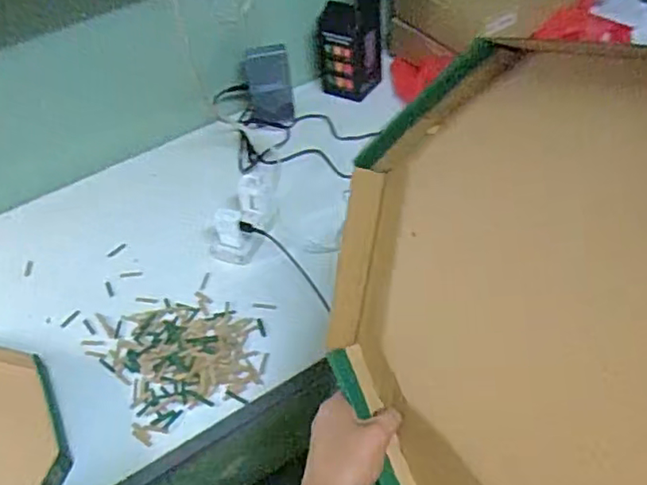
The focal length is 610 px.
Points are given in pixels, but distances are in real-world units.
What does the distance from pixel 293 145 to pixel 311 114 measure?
0.091m

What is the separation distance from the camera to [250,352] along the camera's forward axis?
76.5cm

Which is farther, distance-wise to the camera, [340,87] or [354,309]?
[340,87]

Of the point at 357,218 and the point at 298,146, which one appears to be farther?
the point at 298,146

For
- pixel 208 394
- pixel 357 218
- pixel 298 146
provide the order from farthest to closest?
pixel 298 146 → pixel 208 394 → pixel 357 218

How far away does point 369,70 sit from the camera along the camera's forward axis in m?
1.100

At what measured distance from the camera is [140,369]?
0.759 m

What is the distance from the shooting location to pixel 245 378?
73.7cm

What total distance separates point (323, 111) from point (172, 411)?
606 mm

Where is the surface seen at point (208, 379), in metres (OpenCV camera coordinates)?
(-0.140, 0.167, 0.738)

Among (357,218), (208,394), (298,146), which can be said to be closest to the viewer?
(357,218)

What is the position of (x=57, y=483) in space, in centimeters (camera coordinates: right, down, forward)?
(-29.0, 26.2, 66.3)

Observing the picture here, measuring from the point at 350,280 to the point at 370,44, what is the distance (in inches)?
27.27

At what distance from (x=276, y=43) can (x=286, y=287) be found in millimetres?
498

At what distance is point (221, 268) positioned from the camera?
2.858ft

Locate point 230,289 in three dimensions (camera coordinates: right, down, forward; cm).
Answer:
(-12.8, 6.4, 84.0)

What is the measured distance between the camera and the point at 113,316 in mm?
825

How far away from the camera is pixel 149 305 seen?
837 mm

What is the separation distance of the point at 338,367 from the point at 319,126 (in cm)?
65.0

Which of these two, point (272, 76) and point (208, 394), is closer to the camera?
point (208, 394)

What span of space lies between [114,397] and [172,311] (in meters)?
0.138

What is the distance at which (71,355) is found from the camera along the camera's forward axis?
779mm

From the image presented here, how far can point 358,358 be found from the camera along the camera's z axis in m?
0.534
